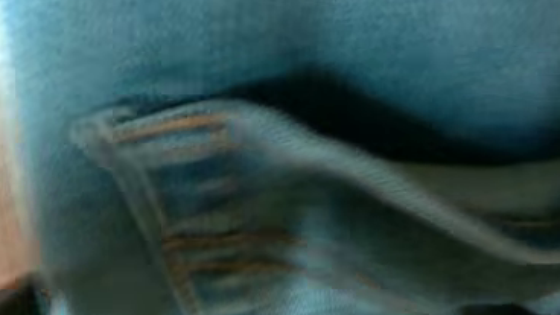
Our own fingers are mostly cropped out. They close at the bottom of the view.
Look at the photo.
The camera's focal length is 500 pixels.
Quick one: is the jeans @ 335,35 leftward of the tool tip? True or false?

False

